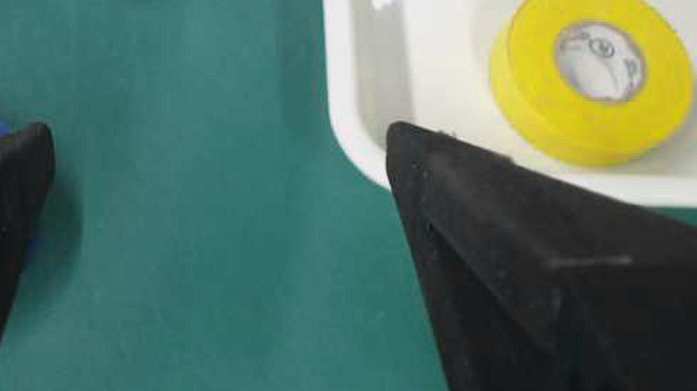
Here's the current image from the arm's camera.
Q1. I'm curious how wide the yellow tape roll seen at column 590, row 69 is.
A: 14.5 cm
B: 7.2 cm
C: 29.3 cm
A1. B

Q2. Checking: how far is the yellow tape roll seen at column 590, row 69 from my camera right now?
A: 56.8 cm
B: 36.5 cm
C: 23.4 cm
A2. B

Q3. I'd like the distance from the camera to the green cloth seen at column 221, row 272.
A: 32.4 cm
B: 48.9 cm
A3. A

